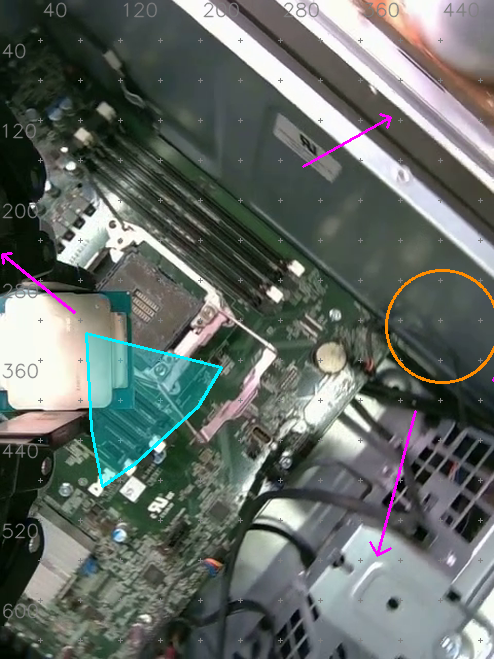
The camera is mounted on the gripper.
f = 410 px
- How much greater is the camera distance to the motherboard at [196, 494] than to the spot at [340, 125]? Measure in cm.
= 15.0
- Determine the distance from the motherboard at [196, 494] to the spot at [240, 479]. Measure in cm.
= 3.0
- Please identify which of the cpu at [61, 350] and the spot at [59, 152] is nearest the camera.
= cpu at [61, 350]
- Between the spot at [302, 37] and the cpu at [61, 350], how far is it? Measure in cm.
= 12.7
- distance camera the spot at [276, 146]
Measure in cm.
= 16.9
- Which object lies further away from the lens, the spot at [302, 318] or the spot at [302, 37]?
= spot at [302, 318]
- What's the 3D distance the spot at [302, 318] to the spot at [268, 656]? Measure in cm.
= 21.9
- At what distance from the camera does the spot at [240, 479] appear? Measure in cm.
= 26.4
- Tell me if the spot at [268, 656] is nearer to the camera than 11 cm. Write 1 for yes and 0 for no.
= 0
